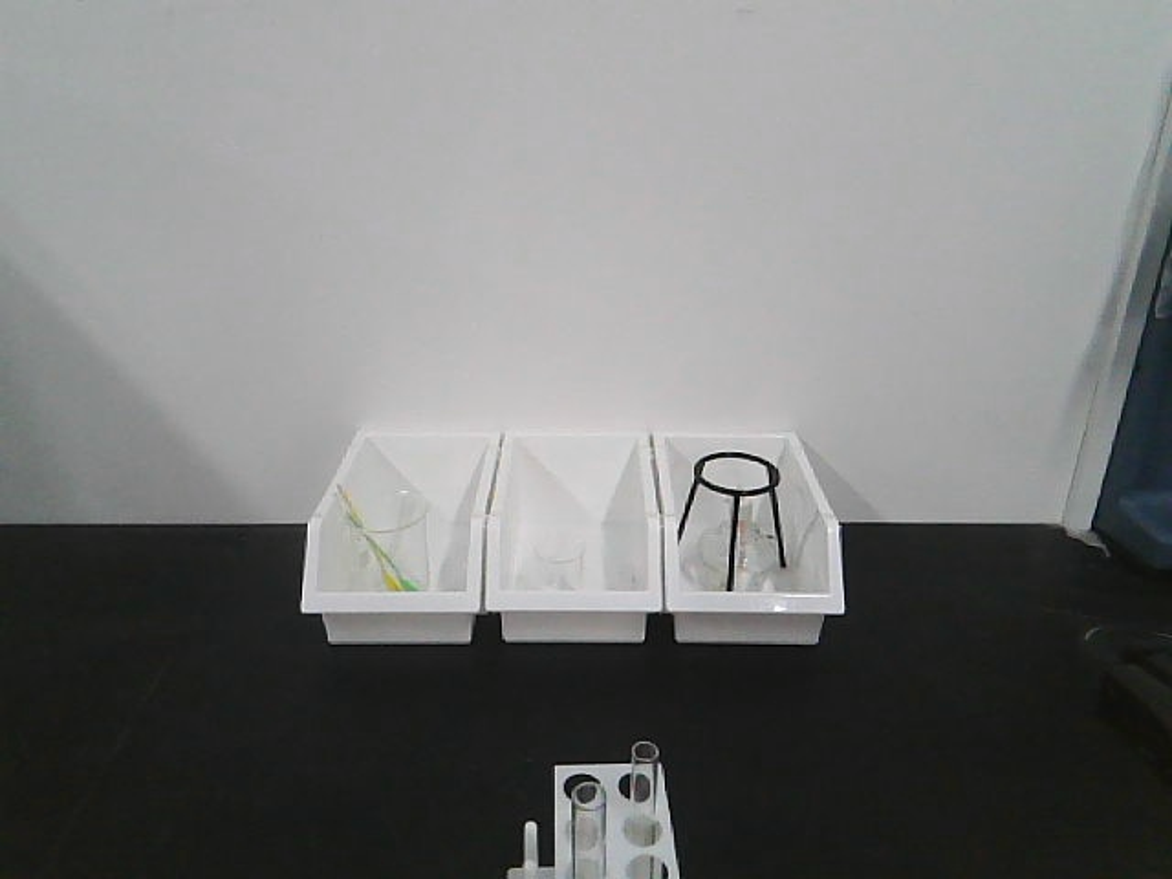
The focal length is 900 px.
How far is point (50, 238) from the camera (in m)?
0.879
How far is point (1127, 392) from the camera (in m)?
0.922
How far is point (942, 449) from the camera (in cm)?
98.3
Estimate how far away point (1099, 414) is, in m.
0.942
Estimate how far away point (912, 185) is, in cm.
87.1
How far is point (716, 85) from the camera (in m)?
0.827
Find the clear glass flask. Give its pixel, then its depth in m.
(755, 535), 0.877 m
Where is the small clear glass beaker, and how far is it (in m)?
(561, 555), 0.932 m
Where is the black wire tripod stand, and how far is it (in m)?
(766, 489), 0.972 m
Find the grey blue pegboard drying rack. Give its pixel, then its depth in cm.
(1136, 513), 94.1 cm
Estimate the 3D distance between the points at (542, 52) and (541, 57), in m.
0.005
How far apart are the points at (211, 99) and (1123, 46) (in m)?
0.826
